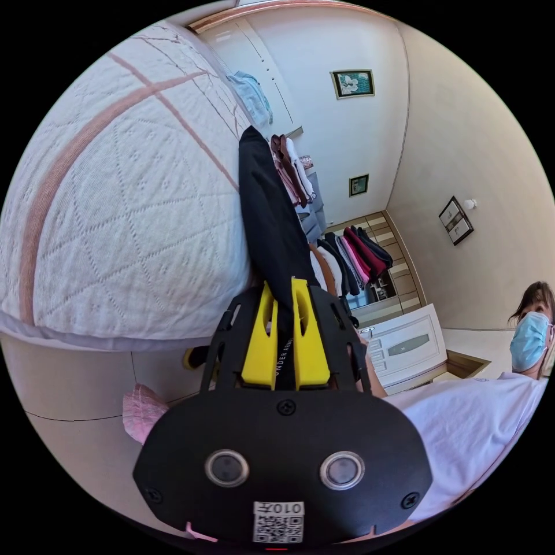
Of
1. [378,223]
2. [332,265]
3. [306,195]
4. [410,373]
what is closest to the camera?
[306,195]

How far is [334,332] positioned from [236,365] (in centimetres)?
5.1

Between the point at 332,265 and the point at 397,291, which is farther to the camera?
the point at 397,291

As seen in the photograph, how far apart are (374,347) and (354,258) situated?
1792mm

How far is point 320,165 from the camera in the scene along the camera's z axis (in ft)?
7.543

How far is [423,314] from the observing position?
174.4 cm

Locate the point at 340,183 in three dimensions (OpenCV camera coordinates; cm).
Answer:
(121.0, -199.4, 276.5)

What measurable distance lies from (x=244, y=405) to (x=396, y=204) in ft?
15.363

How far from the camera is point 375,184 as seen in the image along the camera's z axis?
2.850 meters

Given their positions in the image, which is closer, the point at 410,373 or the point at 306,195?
the point at 306,195

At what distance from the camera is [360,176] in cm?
261.2

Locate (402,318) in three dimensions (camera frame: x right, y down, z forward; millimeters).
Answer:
(1724, 493, 1861)

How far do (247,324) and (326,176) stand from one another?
330.5 centimetres

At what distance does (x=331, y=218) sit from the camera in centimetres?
388.3

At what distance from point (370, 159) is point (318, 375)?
356.6 centimetres

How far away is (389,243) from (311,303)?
4.674 m

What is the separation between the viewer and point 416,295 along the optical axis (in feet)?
10.328

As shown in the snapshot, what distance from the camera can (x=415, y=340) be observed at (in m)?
1.689

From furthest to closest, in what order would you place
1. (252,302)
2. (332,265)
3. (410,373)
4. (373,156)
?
(373,156), (410,373), (332,265), (252,302)

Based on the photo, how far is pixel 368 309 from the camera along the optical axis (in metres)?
3.468

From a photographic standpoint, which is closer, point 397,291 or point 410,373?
point 410,373

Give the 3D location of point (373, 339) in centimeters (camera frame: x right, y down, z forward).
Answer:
(130.7, 78.7, 195.9)

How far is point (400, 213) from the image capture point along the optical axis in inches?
122.09
